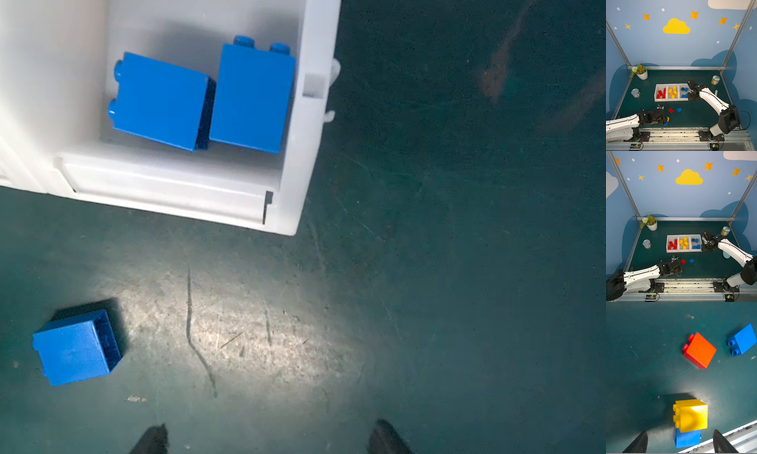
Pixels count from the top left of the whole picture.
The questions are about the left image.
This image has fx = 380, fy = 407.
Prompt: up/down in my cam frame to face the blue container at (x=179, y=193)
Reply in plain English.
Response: Aiming the end effector at the blue container at (x=179, y=193) requires, in the camera image, a move up.

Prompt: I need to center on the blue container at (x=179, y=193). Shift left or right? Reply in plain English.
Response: The blue container at (x=179, y=193) is positioned to the gripper's left.

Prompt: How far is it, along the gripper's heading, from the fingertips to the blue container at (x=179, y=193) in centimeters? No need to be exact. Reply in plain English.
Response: Looking down the gripper's axis, the fingertips are behind the blue container at (x=179, y=193) by 10 cm.

